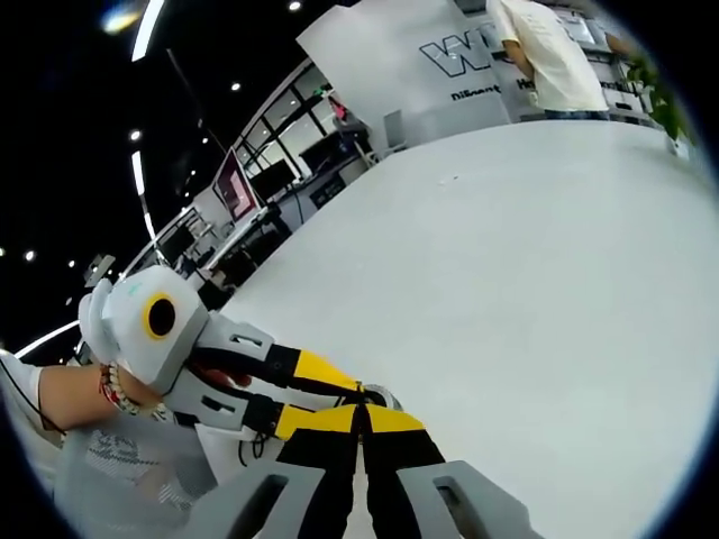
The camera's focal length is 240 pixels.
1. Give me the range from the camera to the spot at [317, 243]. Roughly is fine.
50 centimeters.
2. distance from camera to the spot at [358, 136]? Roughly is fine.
210 centimeters.
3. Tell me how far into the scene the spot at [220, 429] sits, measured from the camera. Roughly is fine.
11 centimeters.
